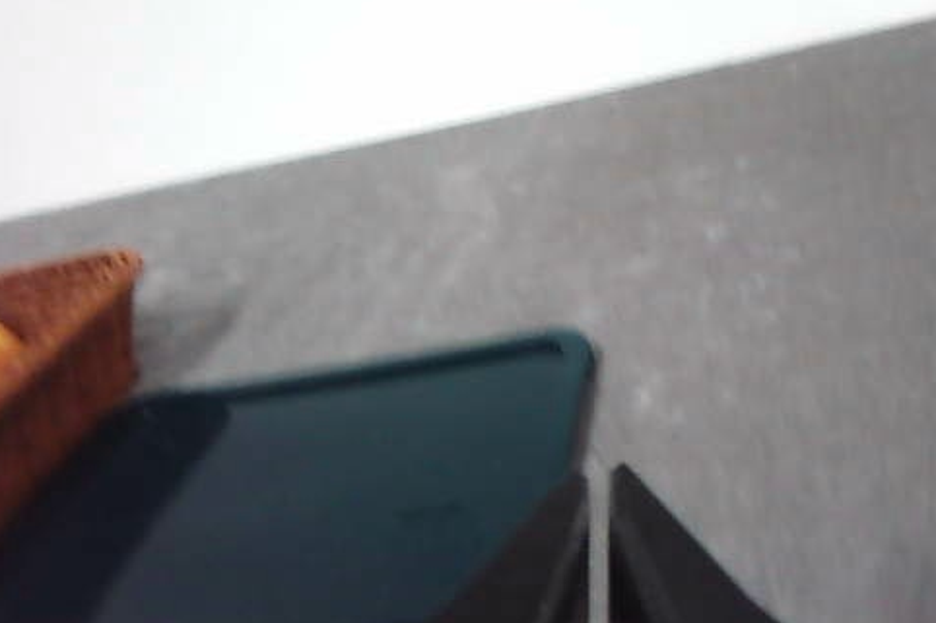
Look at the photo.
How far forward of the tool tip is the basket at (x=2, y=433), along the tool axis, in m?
approximately 0.244 meters
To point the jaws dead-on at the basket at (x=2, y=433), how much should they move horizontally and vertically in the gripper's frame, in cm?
26.9 centimeters left; 13.4 centimeters down
